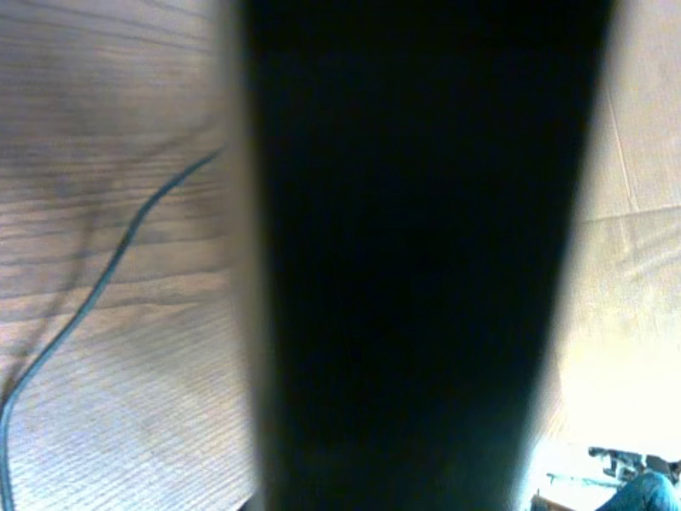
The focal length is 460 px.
Q1. Distance from the spot at (16, 159) to the spot at (172, 311), in centimeters? Round it.
A1. 13 centimeters

Q2. Distance from the spot at (192, 142) to the spot at (214, 423), in centimeters? Round it.
A2. 21 centimeters

Q3. Distance from the spot at (44, 311) to the spot at (639, 41), in centimeters? Round it.
A3. 78 centimeters

